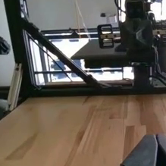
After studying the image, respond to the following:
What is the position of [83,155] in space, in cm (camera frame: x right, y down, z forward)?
(0.2, 13.1, 44.7)

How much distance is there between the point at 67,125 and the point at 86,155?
151 millimetres

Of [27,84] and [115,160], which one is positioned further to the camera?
[27,84]

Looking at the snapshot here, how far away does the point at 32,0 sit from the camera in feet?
11.328

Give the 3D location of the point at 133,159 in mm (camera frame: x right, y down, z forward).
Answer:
(15, 24, 73)

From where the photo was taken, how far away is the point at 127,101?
69.3 cm

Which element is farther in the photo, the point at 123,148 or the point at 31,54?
the point at 31,54

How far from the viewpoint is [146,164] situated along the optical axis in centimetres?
7.0

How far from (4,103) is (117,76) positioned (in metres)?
0.369

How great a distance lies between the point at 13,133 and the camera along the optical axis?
1.894 feet

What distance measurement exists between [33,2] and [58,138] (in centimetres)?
319.5

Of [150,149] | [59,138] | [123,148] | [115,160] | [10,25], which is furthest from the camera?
[10,25]

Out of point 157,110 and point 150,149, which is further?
point 157,110

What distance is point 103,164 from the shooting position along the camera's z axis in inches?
16.07

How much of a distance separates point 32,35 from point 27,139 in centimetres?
34.5

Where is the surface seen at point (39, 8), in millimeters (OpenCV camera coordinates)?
(-532, -957, 3456)

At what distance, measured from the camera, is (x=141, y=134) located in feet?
1.608

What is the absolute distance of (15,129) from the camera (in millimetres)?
595

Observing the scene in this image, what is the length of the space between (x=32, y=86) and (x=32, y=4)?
2.886 m

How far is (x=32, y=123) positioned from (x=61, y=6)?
2962 mm

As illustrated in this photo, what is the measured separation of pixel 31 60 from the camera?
804 mm

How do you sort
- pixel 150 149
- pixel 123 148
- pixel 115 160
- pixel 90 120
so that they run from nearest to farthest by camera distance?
1. pixel 150 149
2. pixel 115 160
3. pixel 123 148
4. pixel 90 120

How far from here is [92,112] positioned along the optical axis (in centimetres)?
63.9
